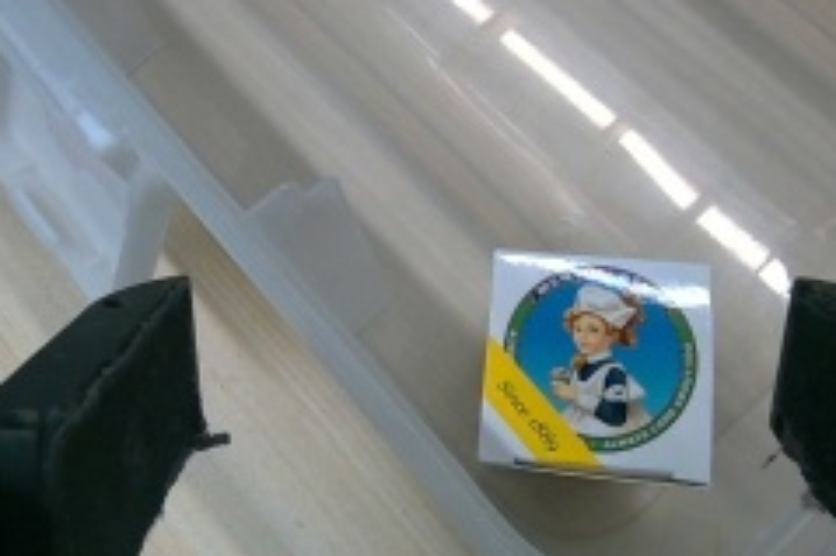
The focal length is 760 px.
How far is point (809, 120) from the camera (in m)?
0.23
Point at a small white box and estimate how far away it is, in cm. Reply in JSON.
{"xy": [596, 386], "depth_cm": 14.9}
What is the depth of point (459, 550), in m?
0.21
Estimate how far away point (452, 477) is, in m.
0.21
